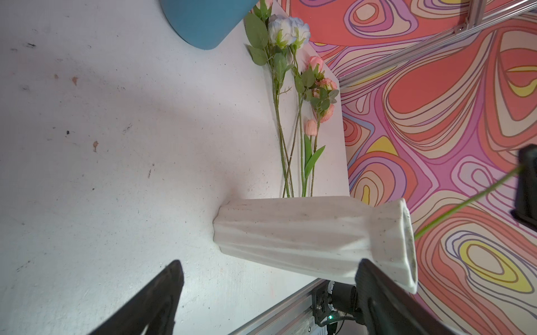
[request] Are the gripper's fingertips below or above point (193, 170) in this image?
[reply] In the image, the gripper's fingertips are below point (193, 170).
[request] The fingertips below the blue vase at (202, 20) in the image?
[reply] Yes.
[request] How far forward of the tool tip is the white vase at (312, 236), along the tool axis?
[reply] Around 6.7 centimetres to go.
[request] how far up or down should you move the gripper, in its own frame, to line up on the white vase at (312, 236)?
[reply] Move the gripper 4.8 centimetres down.
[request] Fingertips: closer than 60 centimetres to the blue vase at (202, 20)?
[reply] Yes
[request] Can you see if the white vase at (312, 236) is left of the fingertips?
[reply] No
